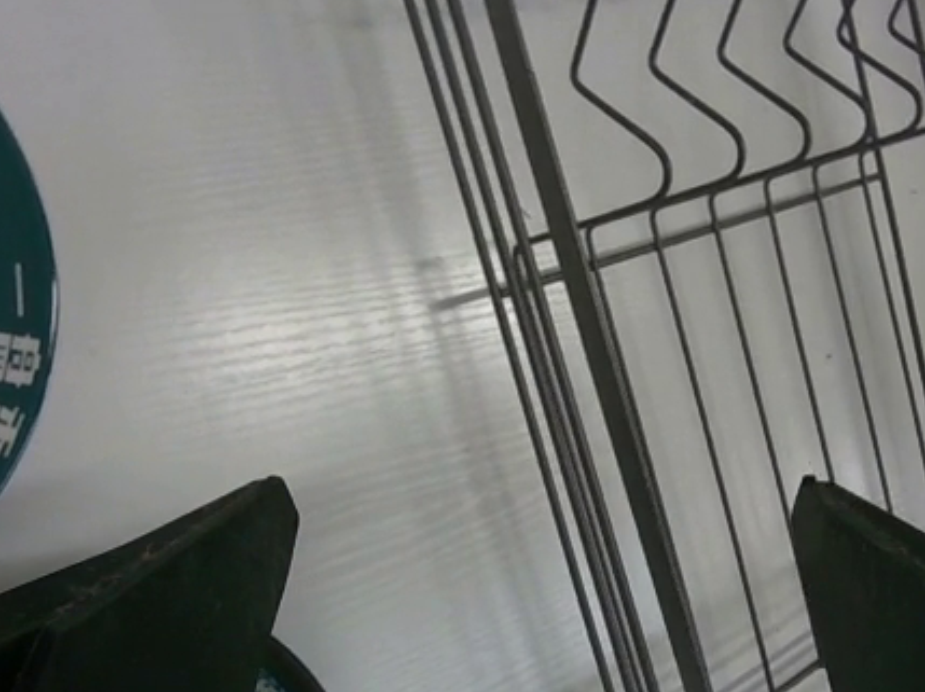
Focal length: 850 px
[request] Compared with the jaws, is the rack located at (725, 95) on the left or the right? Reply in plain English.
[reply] Pretty sure it's right.
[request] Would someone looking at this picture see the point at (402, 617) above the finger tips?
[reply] No.
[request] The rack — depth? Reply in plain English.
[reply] 36 centimetres.
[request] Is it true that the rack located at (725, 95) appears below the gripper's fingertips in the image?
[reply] No.
